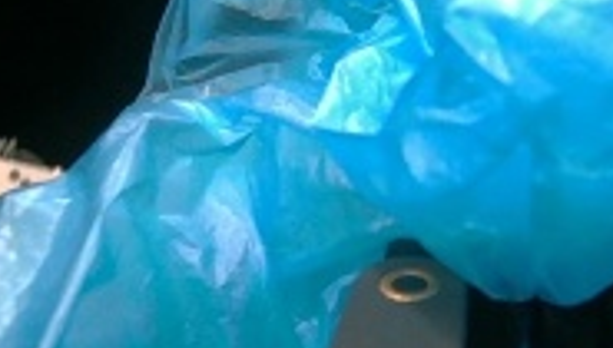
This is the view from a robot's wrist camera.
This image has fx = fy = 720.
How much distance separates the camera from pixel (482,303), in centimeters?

7.8

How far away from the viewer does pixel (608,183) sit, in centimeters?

6.5

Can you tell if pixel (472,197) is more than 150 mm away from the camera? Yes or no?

no

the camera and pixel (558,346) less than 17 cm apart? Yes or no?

yes

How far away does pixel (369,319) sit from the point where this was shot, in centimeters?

7.3

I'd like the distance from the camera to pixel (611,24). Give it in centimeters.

6.4

